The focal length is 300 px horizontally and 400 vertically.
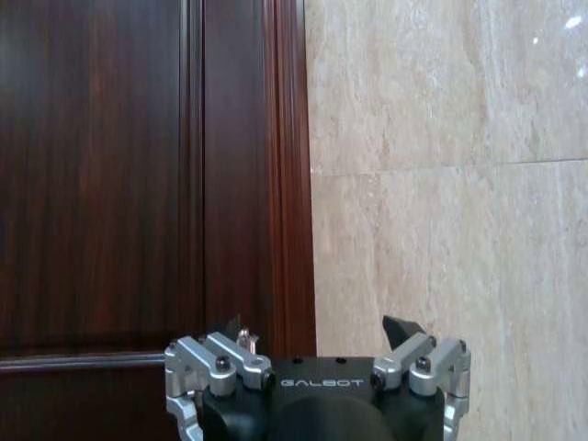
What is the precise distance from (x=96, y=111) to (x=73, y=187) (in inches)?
4.27

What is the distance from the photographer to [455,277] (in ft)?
1.221

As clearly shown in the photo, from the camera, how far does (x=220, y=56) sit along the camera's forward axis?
52.1 centimetres

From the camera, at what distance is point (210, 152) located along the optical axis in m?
0.509

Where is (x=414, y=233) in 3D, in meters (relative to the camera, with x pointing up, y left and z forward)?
(-0.008, -0.151, 0.380)

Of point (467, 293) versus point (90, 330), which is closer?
point (467, 293)

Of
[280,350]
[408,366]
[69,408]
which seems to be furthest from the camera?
[69,408]

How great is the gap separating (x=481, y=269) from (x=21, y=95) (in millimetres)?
778

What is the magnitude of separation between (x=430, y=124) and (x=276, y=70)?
212 millimetres

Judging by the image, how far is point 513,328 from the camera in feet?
1.190

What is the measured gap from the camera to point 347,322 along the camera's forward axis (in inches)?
14.82

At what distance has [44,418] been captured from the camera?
486 millimetres

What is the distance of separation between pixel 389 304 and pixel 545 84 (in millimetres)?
296

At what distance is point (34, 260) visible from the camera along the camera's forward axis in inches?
20.13

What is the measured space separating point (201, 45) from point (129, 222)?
0.264 m

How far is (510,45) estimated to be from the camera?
1.288ft

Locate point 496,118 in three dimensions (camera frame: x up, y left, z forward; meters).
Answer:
(0.103, -0.261, 0.386)

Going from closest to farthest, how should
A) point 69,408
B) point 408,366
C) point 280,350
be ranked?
point 408,366 < point 280,350 < point 69,408

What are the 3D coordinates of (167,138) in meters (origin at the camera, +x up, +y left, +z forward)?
(0.113, 0.223, 0.516)

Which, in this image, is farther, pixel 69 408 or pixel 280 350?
pixel 69 408

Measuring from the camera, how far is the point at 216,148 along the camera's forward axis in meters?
0.509

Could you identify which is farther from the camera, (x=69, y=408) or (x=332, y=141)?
(x=69, y=408)

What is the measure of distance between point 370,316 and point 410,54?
0.876 ft
